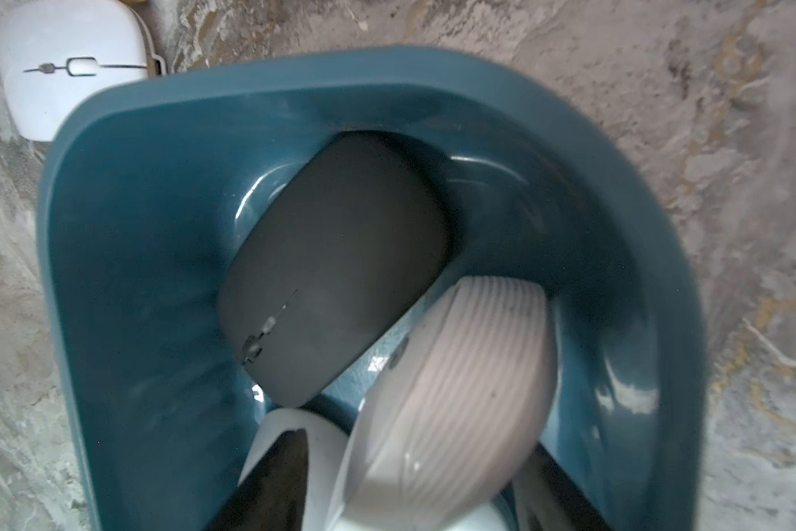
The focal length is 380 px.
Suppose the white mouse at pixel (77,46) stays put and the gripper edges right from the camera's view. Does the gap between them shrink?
no

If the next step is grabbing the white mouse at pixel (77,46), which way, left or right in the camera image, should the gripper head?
left

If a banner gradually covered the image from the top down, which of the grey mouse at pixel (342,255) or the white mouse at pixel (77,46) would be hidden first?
the white mouse

